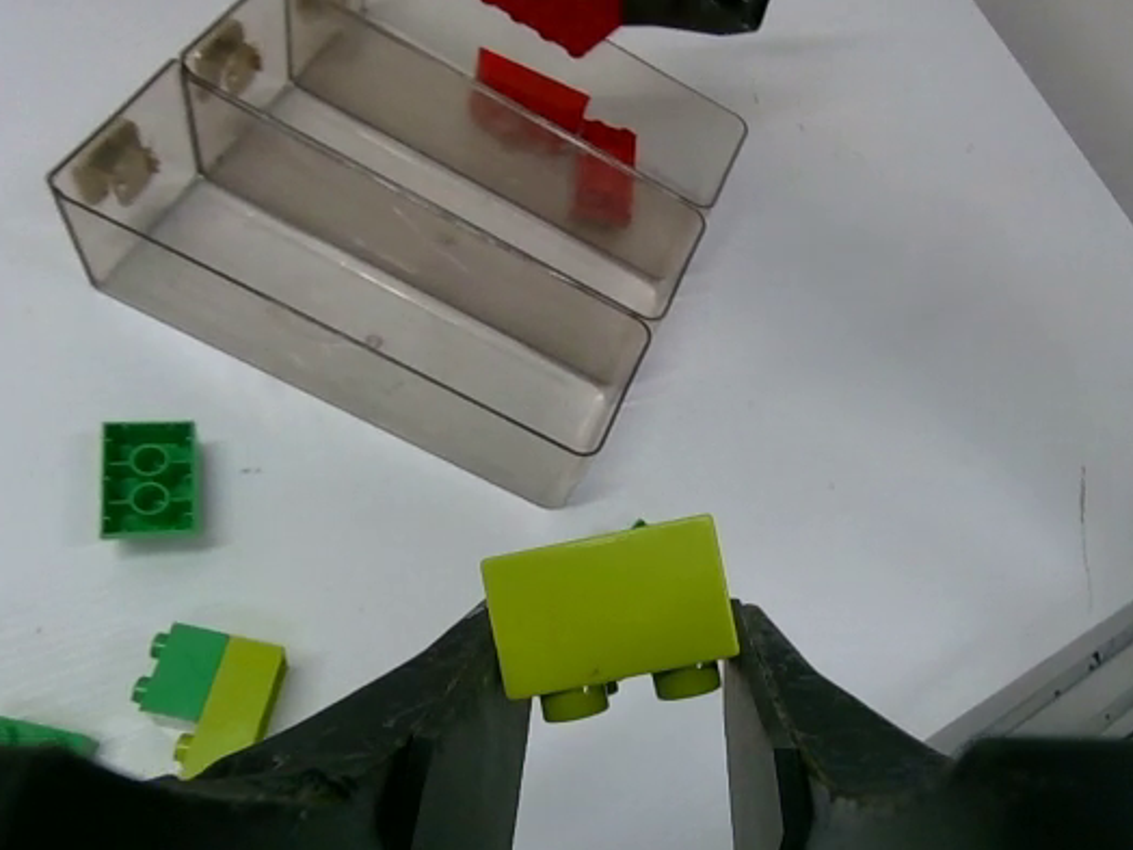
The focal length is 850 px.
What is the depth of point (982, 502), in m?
0.493
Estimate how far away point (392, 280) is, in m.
0.410
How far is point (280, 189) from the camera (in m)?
0.405
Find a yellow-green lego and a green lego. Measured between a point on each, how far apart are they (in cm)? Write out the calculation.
Yellow-green lego: pixel (597, 611), depth: about 11.4 cm
Green lego: pixel (150, 474), depth: about 31.6 cm
Gap across the image: about 18.6 cm
Depth gap = 31.6 - 11.4 = 20.2 cm
Straight-line distance = sqrt(gap across the image^2 + depth gap^2) = sqrt(18.6^2 + 20.2^2) = 27.5 cm
